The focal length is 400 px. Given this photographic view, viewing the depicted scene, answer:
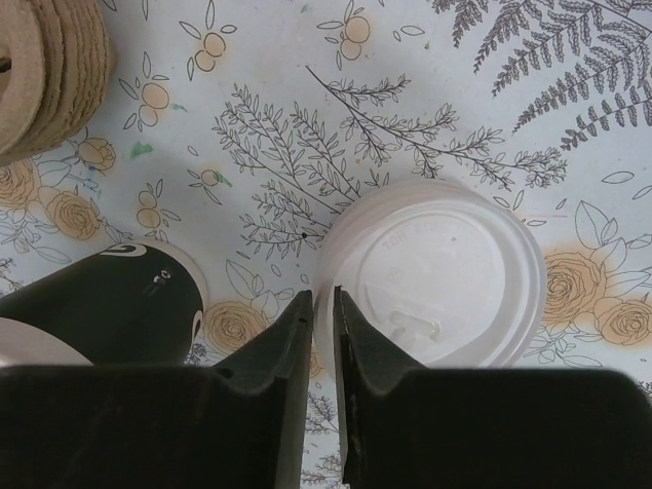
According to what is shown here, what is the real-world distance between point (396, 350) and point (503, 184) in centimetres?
12.3

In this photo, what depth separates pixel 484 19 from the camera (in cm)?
15.7

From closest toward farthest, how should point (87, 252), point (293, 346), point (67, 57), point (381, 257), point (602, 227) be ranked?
point (293, 346) < point (67, 57) < point (381, 257) < point (602, 227) < point (87, 252)

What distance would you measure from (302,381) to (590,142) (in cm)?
15.6

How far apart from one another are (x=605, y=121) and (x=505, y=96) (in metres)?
0.043

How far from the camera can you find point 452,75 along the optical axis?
0.166 meters

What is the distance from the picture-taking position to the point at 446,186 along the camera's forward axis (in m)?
0.170

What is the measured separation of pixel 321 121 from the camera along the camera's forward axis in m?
0.179

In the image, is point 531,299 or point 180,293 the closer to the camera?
point 531,299

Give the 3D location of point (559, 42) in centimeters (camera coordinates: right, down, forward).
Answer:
(9.1, -7.9, 15.7)

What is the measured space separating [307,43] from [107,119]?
10.1cm

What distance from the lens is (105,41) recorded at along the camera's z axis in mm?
136

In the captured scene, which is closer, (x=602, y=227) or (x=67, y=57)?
(x=67, y=57)

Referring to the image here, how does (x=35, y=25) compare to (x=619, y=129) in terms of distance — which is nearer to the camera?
(x=35, y=25)

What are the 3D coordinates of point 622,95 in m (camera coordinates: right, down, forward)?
(0.120, -0.060, 0.161)

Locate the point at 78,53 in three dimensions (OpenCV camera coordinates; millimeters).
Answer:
(-78, -60, 126)

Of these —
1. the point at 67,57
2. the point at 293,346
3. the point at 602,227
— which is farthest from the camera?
the point at 602,227

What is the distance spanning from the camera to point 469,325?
0.562 feet

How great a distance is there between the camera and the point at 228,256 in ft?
0.694

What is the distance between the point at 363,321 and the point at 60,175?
0.183 m

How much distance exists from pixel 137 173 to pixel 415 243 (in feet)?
0.457

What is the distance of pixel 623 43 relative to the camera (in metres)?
0.155

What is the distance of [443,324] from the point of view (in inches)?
6.70
